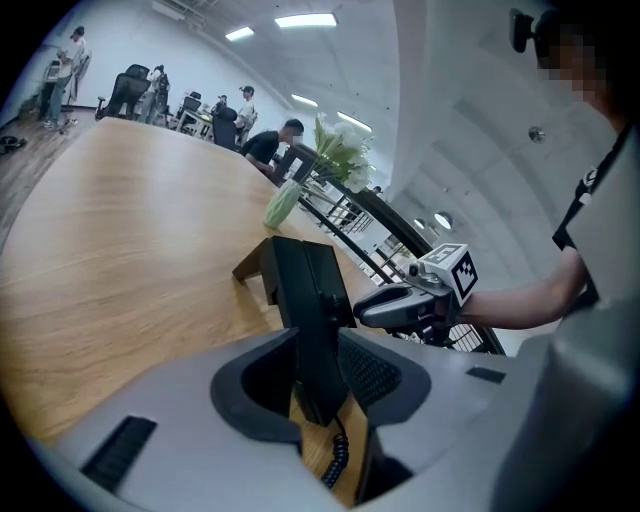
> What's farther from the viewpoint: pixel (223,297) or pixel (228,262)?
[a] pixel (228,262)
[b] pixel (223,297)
a
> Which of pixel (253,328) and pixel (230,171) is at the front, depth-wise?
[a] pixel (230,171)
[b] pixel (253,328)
b
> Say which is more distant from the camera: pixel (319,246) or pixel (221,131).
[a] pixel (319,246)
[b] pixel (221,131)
b
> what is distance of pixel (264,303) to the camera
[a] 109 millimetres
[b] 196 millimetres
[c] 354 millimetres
b
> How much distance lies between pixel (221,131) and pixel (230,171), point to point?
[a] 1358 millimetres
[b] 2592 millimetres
a
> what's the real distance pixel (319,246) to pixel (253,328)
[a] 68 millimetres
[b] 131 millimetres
b
